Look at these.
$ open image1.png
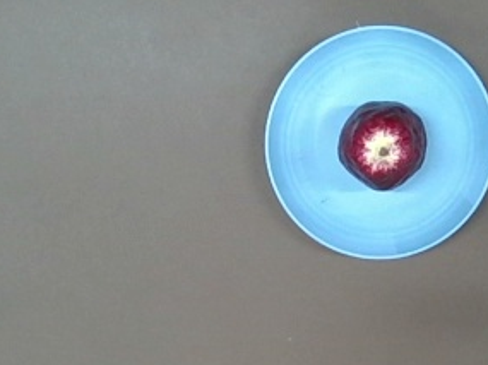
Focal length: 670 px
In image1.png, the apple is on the right.
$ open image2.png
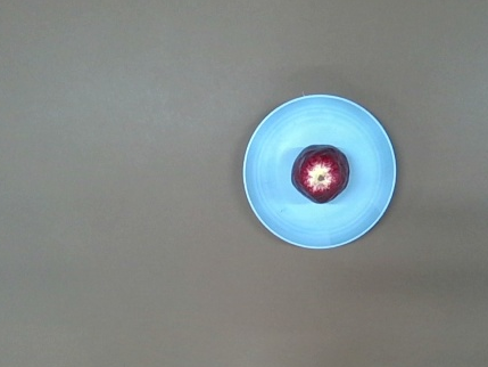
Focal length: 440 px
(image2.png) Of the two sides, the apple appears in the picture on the right.
